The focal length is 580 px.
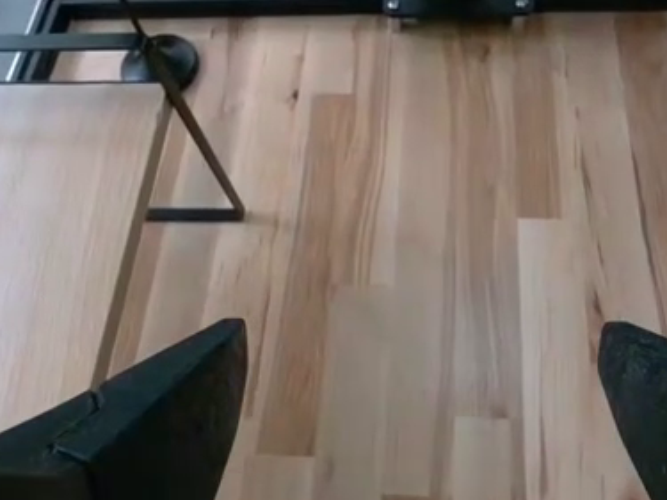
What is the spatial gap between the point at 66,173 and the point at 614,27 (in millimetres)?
439

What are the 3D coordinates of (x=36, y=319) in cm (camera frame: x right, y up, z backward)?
(-13.5, -3.2, -27.1)

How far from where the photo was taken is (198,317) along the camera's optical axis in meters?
0.419

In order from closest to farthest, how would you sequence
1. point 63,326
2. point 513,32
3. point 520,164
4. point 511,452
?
point 63,326 → point 511,452 → point 520,164 → point 513,32

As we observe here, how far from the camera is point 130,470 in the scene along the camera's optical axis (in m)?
0.068

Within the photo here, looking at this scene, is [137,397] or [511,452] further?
[511,452]

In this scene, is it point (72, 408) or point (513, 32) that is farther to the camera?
point (513, 32)

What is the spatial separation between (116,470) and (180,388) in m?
0.016

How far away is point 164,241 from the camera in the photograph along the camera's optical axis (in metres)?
0.450

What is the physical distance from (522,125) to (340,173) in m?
0.149

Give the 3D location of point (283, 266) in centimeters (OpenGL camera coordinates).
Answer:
(-3.6, -1.2, -42.7)

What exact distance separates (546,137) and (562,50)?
90 millimetres

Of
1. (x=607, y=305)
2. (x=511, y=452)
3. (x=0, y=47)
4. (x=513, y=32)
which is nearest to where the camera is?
(x=0, y=47)

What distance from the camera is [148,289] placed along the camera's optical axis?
17.11 inches

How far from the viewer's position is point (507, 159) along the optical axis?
0.438 meters

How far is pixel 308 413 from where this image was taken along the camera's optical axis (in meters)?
0.380

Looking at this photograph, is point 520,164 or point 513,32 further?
point 513,32

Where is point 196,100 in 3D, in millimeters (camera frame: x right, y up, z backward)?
(-116, 128, -503)

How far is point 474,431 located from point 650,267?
16.9cm

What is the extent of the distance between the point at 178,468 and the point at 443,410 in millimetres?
312

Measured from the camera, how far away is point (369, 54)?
49.9cm

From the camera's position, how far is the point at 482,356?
1.241 feet

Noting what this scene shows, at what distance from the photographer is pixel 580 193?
0.417 metres
